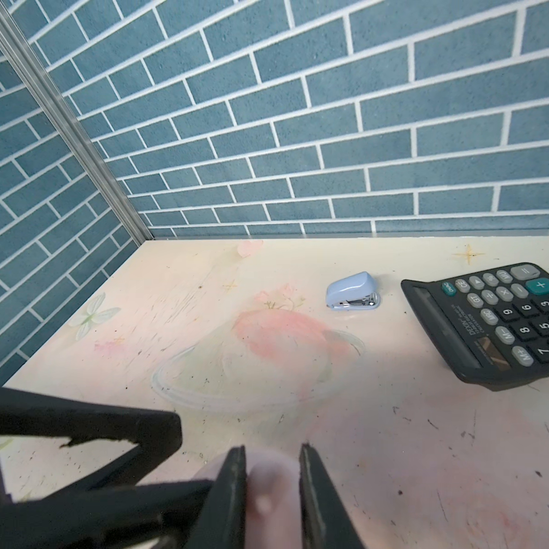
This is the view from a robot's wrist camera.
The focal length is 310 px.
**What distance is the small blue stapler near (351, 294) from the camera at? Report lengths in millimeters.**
363 mm.

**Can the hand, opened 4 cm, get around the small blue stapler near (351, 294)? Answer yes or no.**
No.

